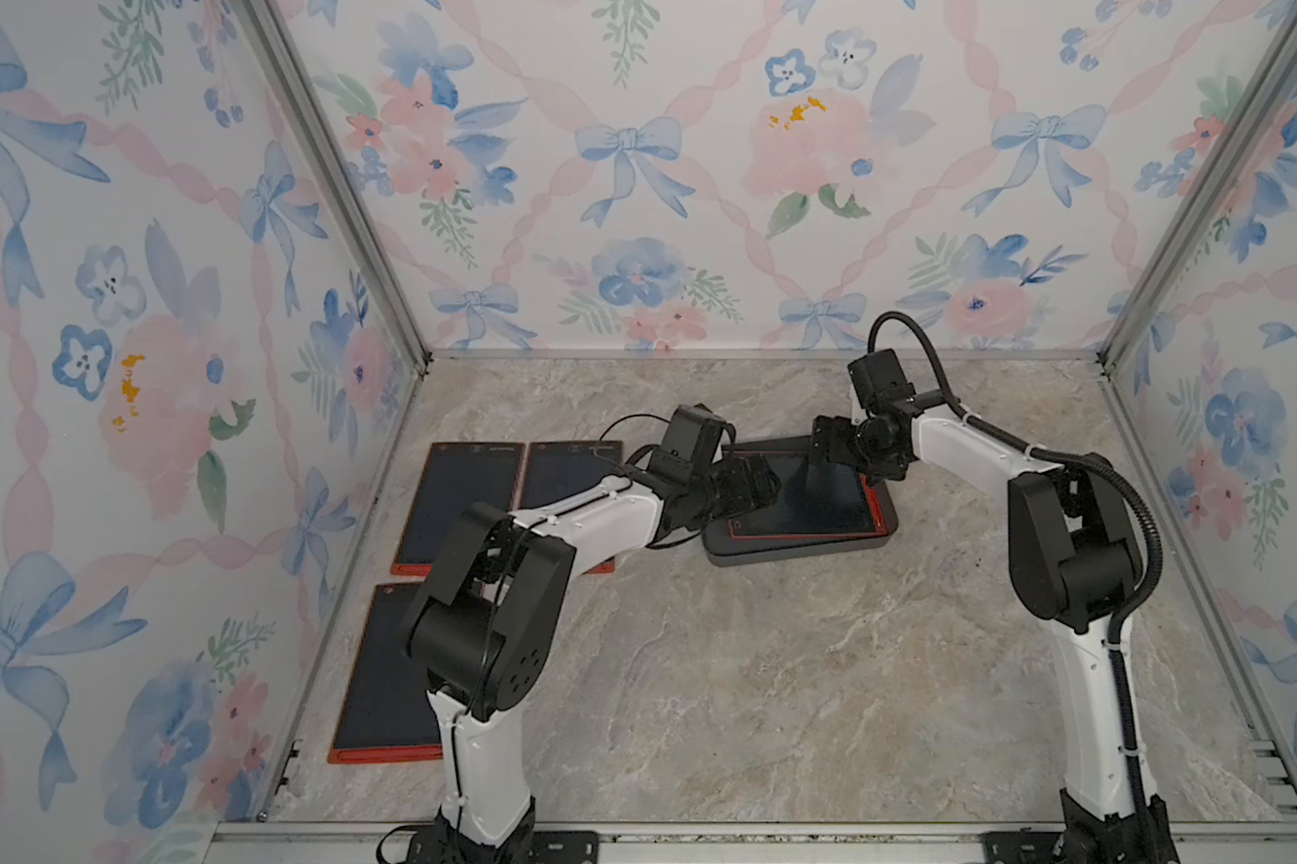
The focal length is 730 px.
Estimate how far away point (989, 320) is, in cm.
121.7
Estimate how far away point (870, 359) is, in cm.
88.1
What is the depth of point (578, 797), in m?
0.80
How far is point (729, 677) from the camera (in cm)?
89.0
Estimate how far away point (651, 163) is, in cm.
100.5
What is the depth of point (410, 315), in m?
1.20
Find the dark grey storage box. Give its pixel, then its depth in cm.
(715, 541), 99.0 cm
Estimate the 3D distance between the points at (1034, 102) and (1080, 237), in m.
0.24
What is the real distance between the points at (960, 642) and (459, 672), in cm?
64.0
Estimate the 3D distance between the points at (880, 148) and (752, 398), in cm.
41.6
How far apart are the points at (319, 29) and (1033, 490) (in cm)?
93.8
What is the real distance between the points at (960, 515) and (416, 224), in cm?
89.4
